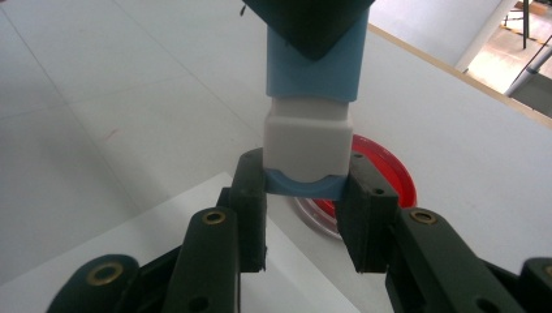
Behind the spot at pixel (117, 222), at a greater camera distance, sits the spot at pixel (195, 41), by 14 centimeters.
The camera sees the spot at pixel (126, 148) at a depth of 17 centimeters.
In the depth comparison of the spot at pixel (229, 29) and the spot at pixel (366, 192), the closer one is the spot at pixel (366, 192).
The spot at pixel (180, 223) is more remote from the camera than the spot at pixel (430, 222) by 8 centimeters.
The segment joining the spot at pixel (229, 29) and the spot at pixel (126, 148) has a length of 20 centimeters.
